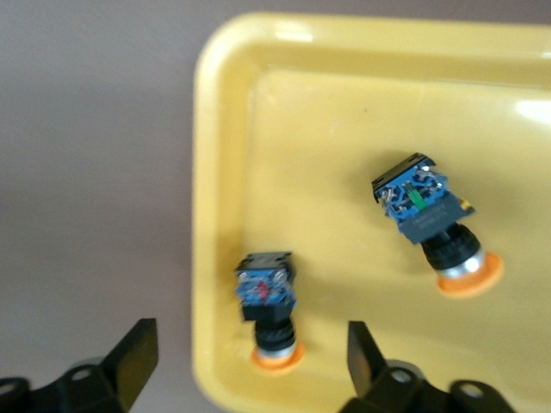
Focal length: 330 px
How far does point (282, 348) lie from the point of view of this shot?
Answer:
8.7 in
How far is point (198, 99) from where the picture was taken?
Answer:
7.3 in
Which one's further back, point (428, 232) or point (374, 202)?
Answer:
point (374, 202)
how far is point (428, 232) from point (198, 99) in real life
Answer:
5.8 in
